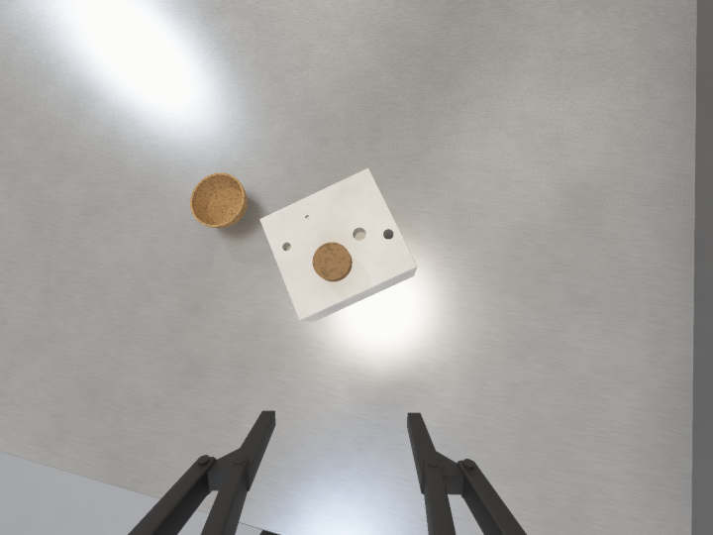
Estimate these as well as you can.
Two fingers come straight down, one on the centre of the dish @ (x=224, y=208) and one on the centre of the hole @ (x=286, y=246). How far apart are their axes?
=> 4.4 in.
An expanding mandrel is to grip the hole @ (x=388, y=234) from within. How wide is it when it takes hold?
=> 0.4 in.
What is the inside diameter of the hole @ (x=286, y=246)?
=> 0.3 in.
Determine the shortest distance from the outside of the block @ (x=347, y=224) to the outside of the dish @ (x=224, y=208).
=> 1.6 in.
